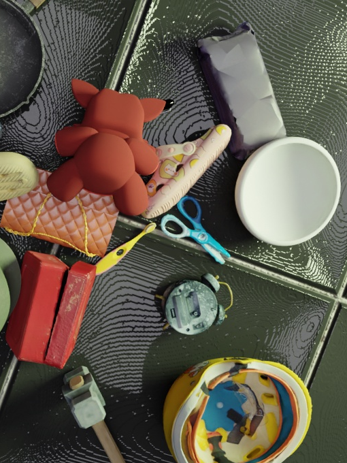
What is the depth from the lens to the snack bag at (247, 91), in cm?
101.0
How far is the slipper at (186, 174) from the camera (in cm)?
100.1
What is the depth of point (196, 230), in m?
1.04
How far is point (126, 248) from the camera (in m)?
1.02
